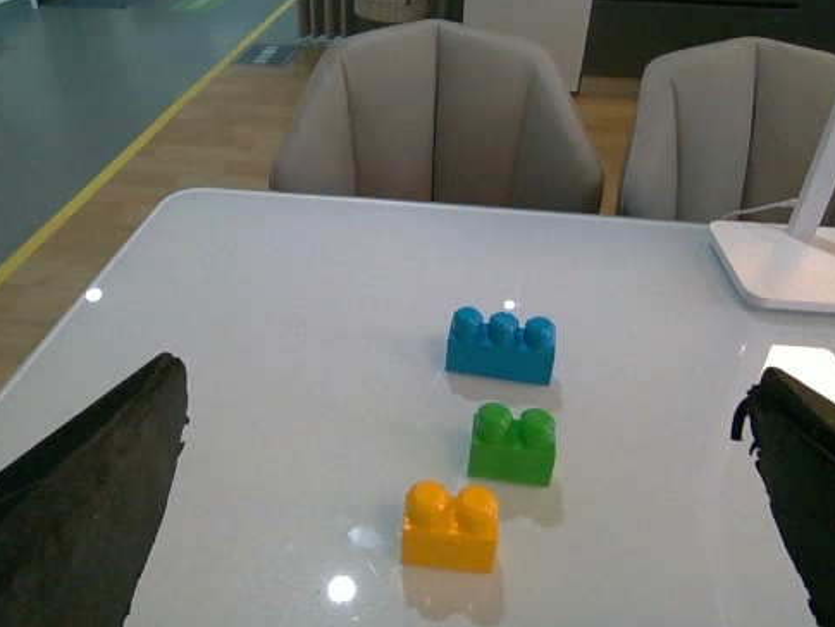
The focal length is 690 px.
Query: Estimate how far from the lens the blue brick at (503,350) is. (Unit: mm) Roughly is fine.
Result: Around 596 millimetres.
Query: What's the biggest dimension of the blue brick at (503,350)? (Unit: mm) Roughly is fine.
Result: Looks like 92 millimetres.
